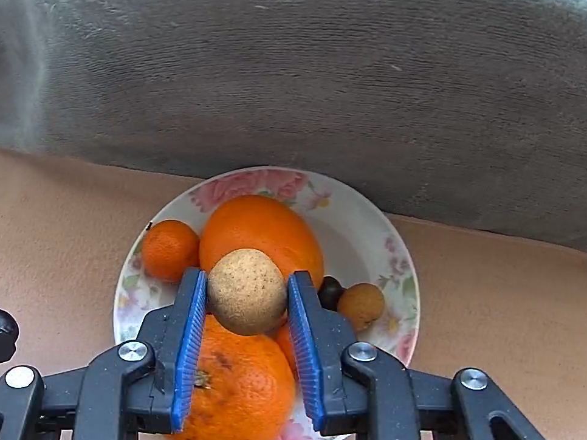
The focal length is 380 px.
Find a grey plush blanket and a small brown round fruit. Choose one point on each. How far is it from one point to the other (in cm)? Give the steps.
Grey plush blanket: at (474, 75), depth ≈ 11.6 cm
Small brown round fruit: at (245, 285), depth ≈ 11.6 cm
Offset in the image plane ≈ 11.3 cm
Depth offset = 11.6 − 11.6 = 0.0 cm
Total distance = √(offset in the image plane² + depth offset²) = √(11.3² + 0.0²) = 11.3 cm
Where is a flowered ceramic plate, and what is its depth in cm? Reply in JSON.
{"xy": [363, 247], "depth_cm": 21.3}
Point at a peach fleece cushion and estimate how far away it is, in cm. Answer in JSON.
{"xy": [35, 236], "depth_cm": 28.3}
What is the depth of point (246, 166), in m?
0.244
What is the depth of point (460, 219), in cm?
20.7
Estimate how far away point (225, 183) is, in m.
0.244
